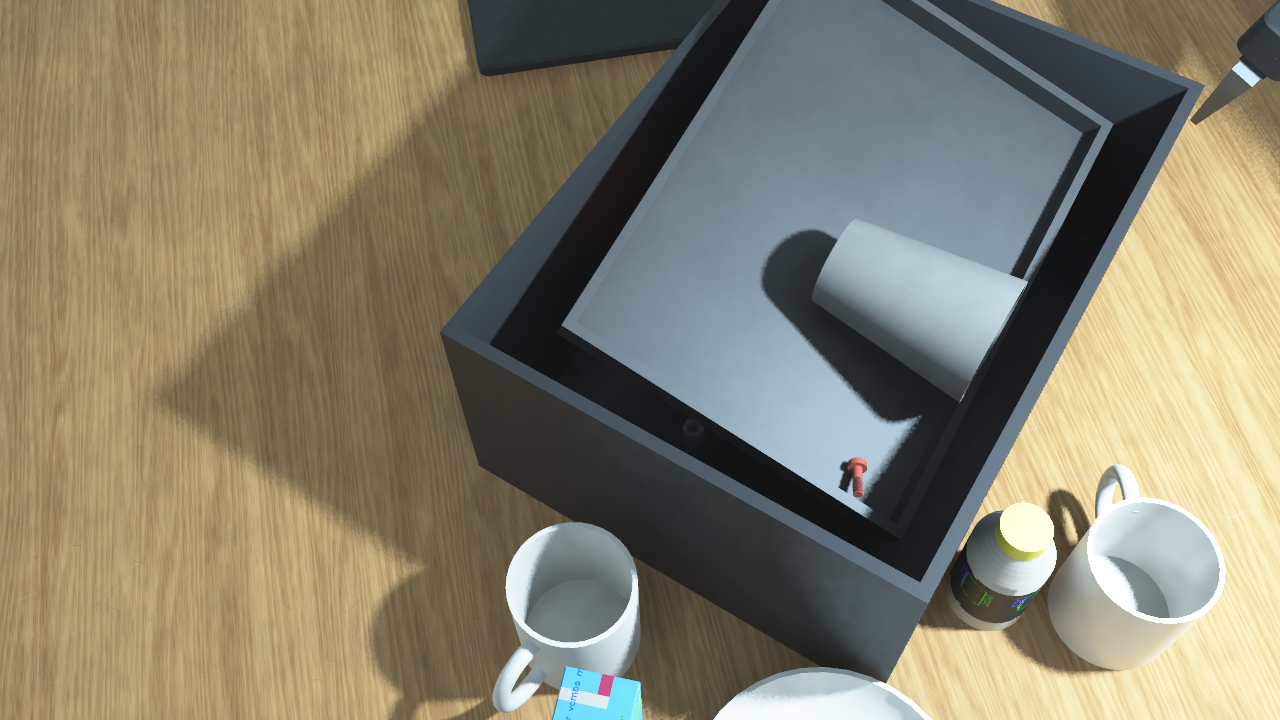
The depth at the tray at [780, 204] is 76 centimetres.
The estimated depth of the cup at [917, 302] from the camera is 69 centimetres.
Between the mug at [1139, 572] and the surface at [49, 57], the distance is 94 centimetres.
Seen from the camera, the surface at [186, 658] lies at a depth of 77 centimetres.
Of the pair the surface at [1192, 531] and the surface at [49, 57], the one farther out is the surface at [49, 57].
The range from the camera to the mug at [1139, 572] is 79 centimetres.
The surface at [622, 428] has a depth from the camera of 66 centimetres.
